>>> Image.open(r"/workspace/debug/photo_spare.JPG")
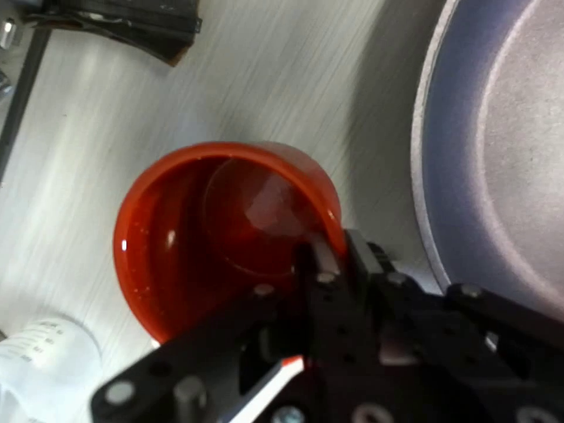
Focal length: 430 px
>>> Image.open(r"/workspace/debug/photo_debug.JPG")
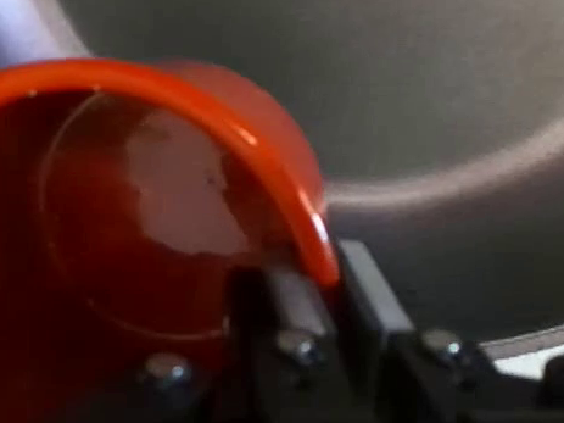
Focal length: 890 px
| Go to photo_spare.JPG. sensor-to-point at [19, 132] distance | 30.3 cm |
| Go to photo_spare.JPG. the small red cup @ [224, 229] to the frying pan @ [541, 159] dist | 17.6 cm |
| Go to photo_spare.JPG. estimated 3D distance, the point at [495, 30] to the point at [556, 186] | 9.0 cm |
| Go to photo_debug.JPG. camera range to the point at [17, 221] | 21.5 cm |
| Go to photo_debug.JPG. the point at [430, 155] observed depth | 31.8 cm |
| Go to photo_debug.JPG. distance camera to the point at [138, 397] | 11.4 cm |
